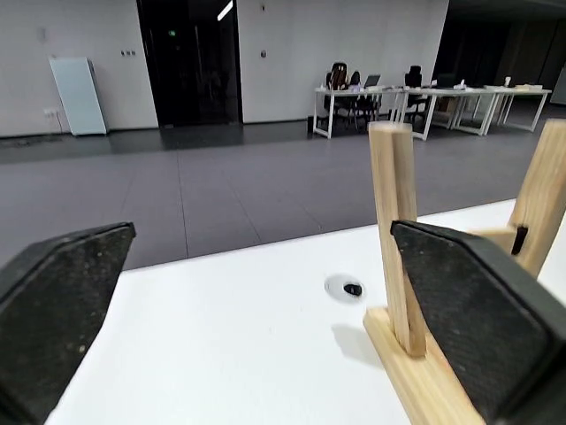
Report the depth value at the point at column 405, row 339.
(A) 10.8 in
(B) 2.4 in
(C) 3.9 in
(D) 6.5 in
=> A
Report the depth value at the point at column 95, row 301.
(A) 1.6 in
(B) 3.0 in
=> B
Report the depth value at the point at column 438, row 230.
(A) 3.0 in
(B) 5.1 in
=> A
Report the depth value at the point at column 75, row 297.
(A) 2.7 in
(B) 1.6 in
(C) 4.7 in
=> A
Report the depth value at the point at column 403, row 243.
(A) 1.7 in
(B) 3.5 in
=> B
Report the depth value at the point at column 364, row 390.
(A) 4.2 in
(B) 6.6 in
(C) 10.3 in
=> C
